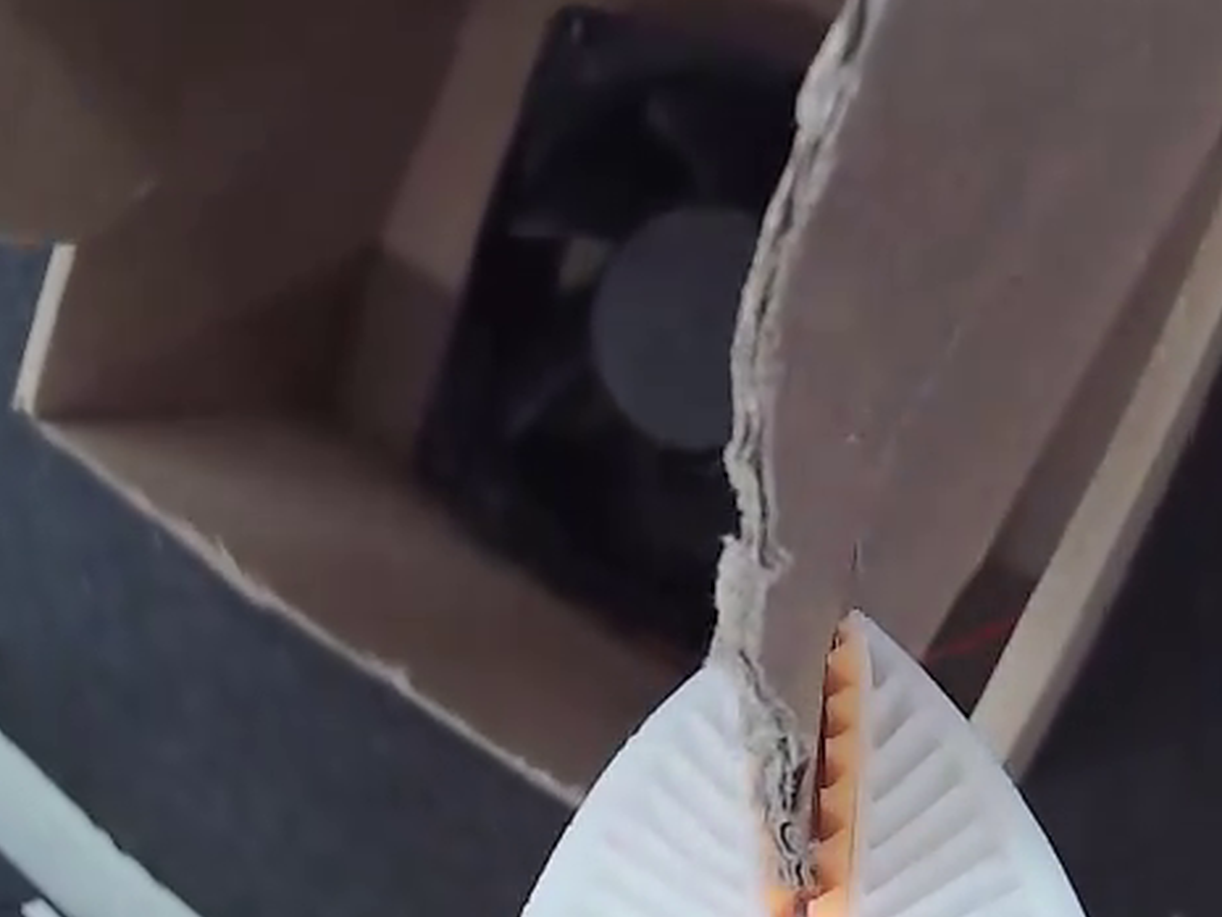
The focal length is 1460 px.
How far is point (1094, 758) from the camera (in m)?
0.252
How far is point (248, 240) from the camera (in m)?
0.249
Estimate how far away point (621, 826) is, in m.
0.120
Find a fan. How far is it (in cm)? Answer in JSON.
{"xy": [574, 434], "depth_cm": 25.0}
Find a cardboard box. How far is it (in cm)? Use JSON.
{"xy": [240, 6], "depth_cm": 22.0}
